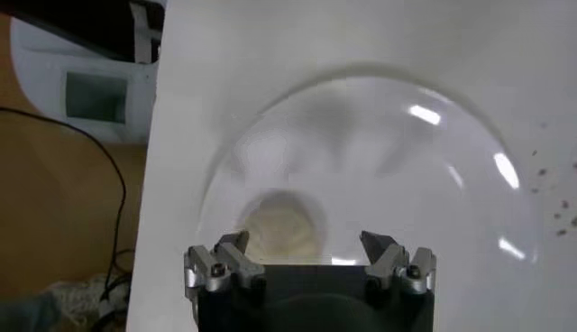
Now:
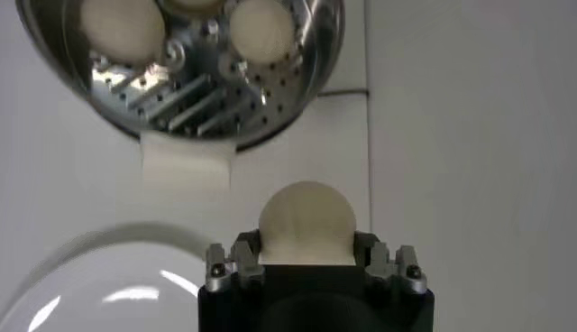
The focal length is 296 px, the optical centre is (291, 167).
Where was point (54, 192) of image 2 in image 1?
[271, 31]
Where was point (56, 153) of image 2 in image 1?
out of view
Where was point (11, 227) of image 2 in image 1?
[224, 71]
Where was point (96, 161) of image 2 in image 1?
out of view
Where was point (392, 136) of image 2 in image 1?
out of view
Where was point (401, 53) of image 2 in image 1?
out of view
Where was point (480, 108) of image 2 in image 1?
out of view
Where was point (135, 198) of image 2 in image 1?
[370, 49]
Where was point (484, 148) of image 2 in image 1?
out of view
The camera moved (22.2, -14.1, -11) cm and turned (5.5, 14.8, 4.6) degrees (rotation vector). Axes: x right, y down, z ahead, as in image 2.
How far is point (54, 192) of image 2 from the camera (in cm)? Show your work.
In image 1: (271, 31)
Lens distortion: small
Corrected for the turn = (271, 31) rotated by (-5.5, -14.8, -4.6) degrees = (183, 63)
Disparity in x = 183 − 54 = 129 px
Pixels from centre = 183 − 291 = -108 px
Depth = (focal length × move right − pixels from centre × move ahead) ÷ disparity = (296 × 22.2 − (-108) × (-11)) ÷ 129 = (6571.2 − 1188) ÷ 129 = 5383.2 ÷ 129 = 41.7 cm
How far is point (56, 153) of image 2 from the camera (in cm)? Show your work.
In image 1: out of view, so can't triangulate
Estimated depth ≈ 41.5 cm
